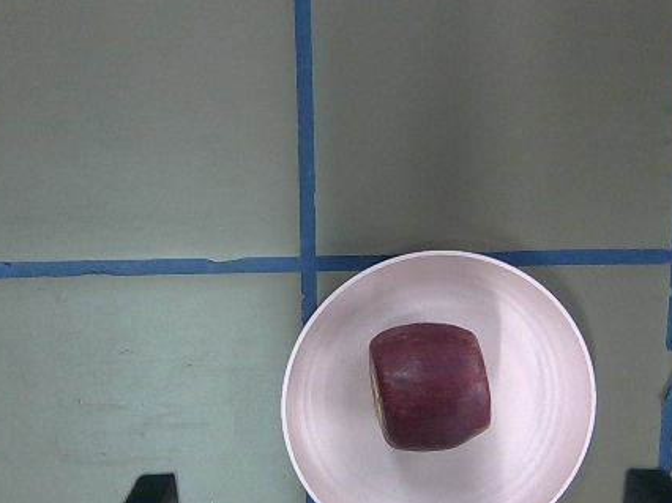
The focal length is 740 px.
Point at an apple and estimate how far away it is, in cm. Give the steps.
Location: (429, 371)
Edge pixels: (417, 323), (442, 448)
Apparent size = sqrt((442 - 417)^2 + (448 - 323)^2) = 127 px
Physical size ≈ 7.2 cm
Distance from the camera = focal length * physical size / apparent size = 740 * 7.2 / 127 = 42.0 cm
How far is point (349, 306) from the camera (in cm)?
46.1
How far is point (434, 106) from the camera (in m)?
0.457
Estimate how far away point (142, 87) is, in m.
0.449
